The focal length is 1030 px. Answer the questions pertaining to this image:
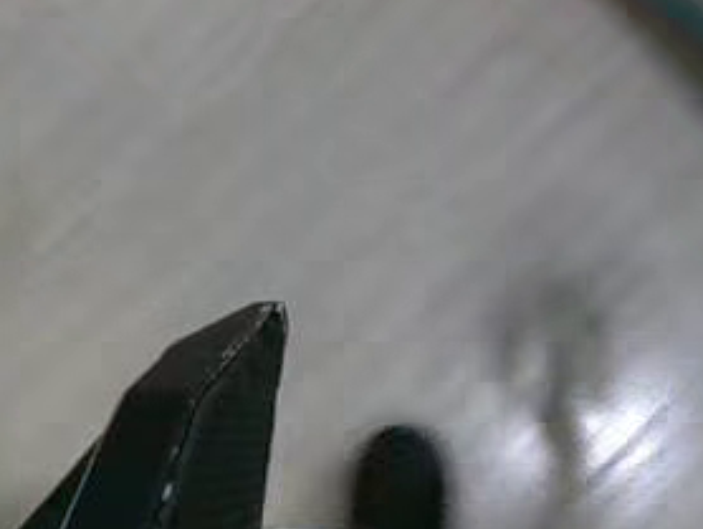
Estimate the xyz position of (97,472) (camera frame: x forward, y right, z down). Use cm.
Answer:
(8.3, -1.9, 1.6)

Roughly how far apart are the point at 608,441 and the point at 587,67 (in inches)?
9.54

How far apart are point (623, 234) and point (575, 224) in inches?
1.23

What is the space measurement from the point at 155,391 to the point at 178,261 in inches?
24.88

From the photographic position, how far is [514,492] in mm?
634

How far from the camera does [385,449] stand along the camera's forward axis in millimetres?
649

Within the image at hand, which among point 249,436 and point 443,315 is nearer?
point 249,436

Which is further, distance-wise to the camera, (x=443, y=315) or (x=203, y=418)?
(x=443, y=315)

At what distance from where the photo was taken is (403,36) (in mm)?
702

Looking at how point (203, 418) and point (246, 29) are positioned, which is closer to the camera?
point (203, 418)

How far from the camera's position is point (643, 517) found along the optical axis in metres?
0.608

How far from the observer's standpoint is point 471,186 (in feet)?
2.181

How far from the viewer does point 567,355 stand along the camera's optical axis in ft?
2.069

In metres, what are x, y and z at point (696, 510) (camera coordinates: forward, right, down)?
(0.598, 0.207, 0.147)

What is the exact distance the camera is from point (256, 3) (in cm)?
75.4

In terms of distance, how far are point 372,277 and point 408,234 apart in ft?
0.118

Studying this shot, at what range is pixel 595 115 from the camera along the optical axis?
2.138 ft

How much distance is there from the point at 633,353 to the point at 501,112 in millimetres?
179

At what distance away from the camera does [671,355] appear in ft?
2.015

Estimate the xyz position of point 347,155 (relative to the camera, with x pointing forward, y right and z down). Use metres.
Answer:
(0.692, -0.001, -0.073)

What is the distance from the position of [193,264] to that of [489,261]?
20.0cm
